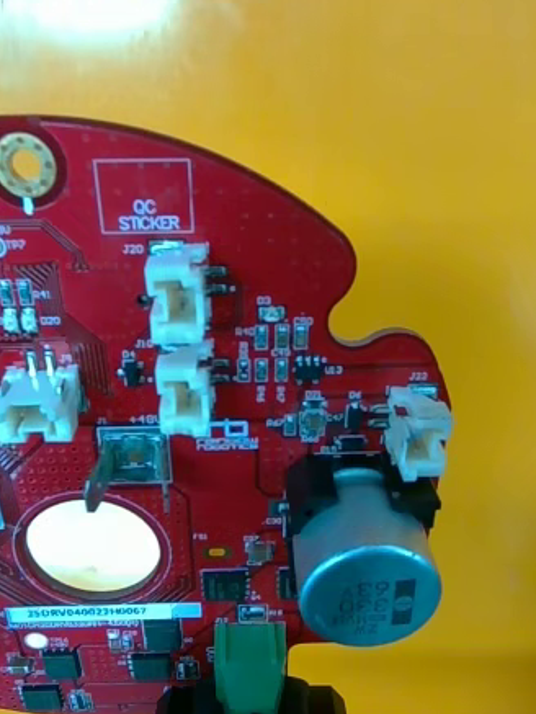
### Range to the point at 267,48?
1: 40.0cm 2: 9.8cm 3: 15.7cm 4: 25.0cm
3

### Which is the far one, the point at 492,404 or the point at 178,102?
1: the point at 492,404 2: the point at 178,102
1

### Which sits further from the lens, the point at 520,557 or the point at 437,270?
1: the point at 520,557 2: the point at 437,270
1

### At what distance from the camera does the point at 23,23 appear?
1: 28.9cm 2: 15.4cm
2

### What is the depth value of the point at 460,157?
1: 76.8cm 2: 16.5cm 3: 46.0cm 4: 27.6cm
2

